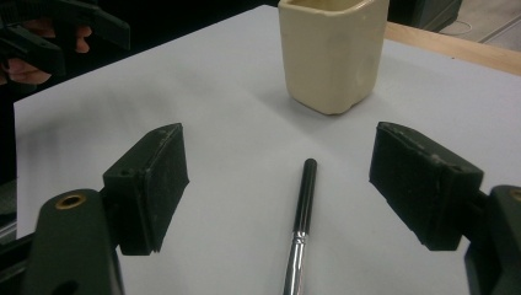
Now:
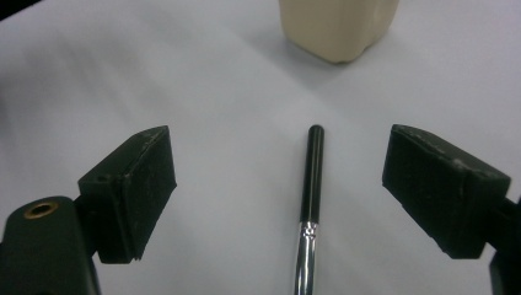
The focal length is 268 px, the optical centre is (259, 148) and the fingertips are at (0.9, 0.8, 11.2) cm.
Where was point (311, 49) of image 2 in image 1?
[309, 104]
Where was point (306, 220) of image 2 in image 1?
[297, 230]
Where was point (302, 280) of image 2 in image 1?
[291, 279]
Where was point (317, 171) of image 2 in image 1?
[310, 192]
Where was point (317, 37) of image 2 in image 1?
[313, 93]
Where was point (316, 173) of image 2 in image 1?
[309, 194]
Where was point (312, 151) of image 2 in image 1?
[306, 178]
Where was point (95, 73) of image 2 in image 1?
[133, 116]
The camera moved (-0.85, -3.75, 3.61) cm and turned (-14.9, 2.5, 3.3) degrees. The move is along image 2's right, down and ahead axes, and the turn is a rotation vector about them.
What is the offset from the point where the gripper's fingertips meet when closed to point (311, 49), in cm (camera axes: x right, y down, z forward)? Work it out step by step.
Match in image 1: (309, 104)
Lens distortion: small
Without the rotation = (309, 104) rotated by (14.9, -2.5, -3.3) degrees = (296, 25)
Shift in y = 25 - 49 = -24 px
Pixels from centre = 25 - 148 = -123 px
Depth = (focal length * move down - pixels from centre * move ahead) / shift = (268 * (-3.75) - (-123) * 3.61) / (-24) = (-1005 - (-444.03)) / (-24) = -560.97 / (-24) = 23.4 cm
Right of the camera = (x - centre x) * depth / focal length = (311 - 259) * 23.4 / 268 = 4.5 cm
Down from the camera = (y - centre y) * depth / focal length = (49 - 148) * 23.4 / 268 = -8.6 cm
Offset = (right, down, depth) - fingertips = (4.5, -8.6, 23.4) - (0.9, 0.8, 11.2) = (3.6, -9.4, 12.2) cm
Between the fingers? no
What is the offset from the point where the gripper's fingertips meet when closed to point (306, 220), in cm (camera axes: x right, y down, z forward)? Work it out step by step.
Match in image 1: (297, 230)
Lens distortion: small
Without the rotation = (297, 230) rotated by (14.9, -2.5, -3.3) degrees = (286, 156)
Shift in y = 156 - 220 = -64 px
Pixels from centre = 156 - 148 = 8 px
Depth = (focal length * move down - pixels from centre * move ahead) / shift = (268 * (-3.75) - 8 * 3.61) / (-64) = (-1005 - 28.88) / (-64) = -1033.88 / (-64) = 16.2 cm
Right of the camera = (x - centre x) * depth / focal length = (306 - 259) * 16.2 / 268 = 2.8 cm
Down from the camera = (y - centre y) * depth / focal length = (220 - 148) * 16.2 / 268 = 4.4 cm
Offset = (right, down, depth) - fingertips = (2.8, 4.4, 16.2) - (0.9, 0.8, 11.2) = (1.9, 3.6, 5.0) cm
Between the fingers? no
